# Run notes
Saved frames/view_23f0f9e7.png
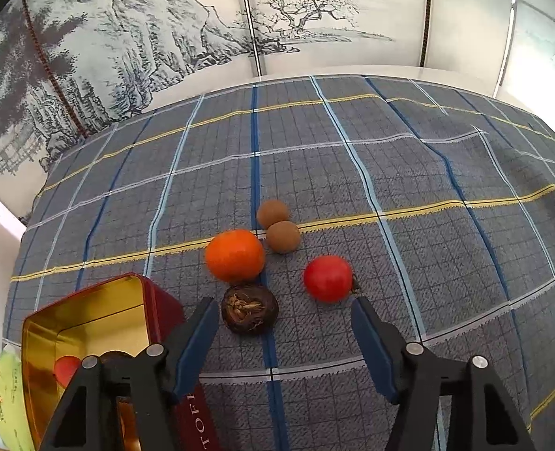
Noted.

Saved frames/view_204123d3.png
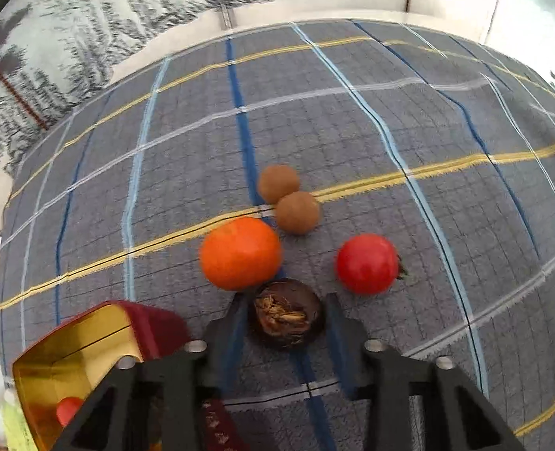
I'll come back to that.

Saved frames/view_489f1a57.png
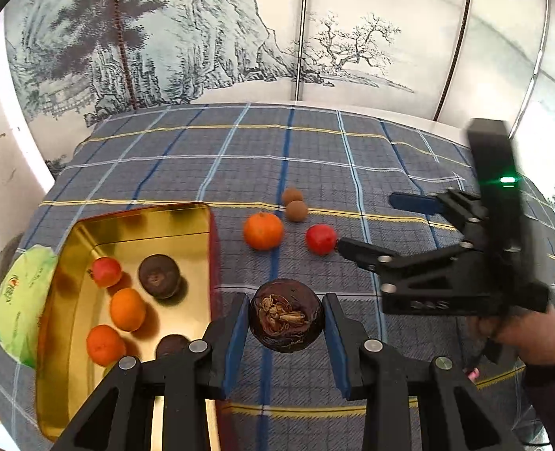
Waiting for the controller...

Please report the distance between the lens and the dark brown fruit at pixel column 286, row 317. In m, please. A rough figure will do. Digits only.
0.10
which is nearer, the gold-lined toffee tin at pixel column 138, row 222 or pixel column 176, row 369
pixel column 176, row 369
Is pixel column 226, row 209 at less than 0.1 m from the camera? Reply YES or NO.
NO
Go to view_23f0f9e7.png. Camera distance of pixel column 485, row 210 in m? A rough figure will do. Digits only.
0.18
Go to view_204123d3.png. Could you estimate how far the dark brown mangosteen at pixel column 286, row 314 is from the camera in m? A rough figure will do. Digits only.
0.10
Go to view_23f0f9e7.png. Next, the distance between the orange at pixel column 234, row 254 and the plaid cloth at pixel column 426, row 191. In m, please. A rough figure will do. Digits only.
0.19
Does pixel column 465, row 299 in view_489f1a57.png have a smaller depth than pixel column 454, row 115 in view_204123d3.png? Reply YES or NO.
YES
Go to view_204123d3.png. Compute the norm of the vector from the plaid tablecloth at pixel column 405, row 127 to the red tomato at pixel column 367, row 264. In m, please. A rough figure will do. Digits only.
0.13
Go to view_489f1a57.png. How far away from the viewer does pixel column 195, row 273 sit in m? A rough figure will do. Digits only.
0.23
